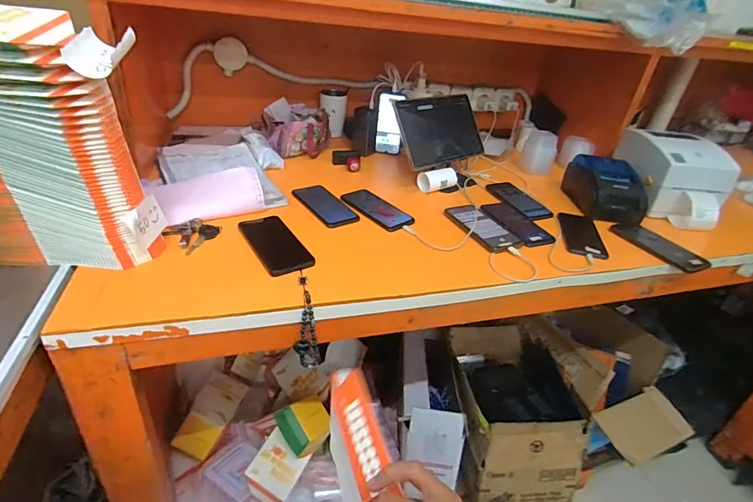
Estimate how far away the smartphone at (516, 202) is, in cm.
94.5
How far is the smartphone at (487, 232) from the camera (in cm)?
80.9
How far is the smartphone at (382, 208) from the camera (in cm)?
85.2
